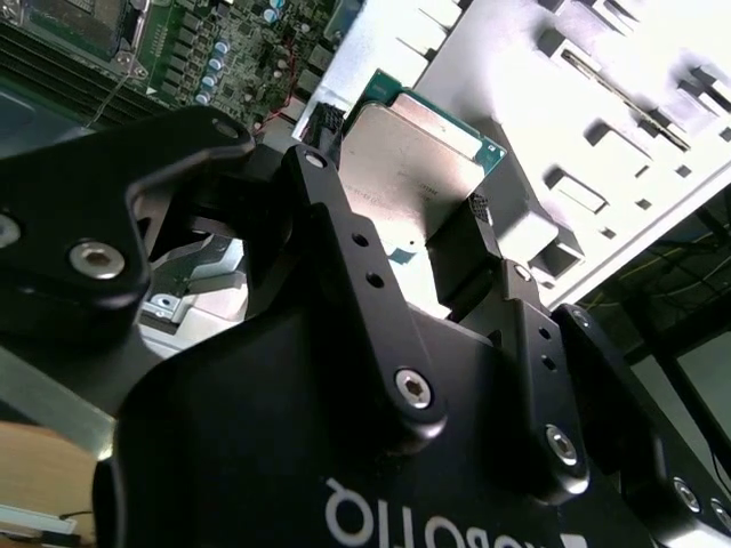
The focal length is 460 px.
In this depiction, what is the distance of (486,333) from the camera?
0.113 meters

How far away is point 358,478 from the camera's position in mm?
63

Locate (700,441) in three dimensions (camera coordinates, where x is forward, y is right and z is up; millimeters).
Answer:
(1272, 960, -480)

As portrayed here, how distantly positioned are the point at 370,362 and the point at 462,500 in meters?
0.025

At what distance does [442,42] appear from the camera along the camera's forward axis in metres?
0.325

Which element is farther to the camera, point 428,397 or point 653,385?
point 653,385

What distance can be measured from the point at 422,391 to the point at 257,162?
73mm

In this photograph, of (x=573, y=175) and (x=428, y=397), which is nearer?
(x=428, y=397)

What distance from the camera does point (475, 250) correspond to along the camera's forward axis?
140 millimetres

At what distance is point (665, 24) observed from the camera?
30.9 centimetres

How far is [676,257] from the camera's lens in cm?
150.4

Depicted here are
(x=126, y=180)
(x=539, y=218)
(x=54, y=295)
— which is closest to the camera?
(x=54, y=295)

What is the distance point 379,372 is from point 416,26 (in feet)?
1.036

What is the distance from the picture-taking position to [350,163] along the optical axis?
0.469 feet

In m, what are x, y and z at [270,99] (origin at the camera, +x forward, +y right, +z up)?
(0.337, -0.069, 0.129)

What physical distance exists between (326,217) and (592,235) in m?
0.422

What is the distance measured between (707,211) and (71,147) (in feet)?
5.015

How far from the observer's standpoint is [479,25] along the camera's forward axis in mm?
316

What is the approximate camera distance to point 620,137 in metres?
0.357

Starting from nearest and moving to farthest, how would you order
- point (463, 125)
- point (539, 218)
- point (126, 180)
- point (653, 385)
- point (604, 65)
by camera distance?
point (126, 180) < point (463, 125) < point (539, 218) < point (604, 65) < point (653, 385)

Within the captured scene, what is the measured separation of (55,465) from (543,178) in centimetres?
121.4

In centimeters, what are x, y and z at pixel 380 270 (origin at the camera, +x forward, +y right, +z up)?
(8.7, 0.3, 0.0)

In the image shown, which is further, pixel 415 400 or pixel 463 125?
pixel 463 125
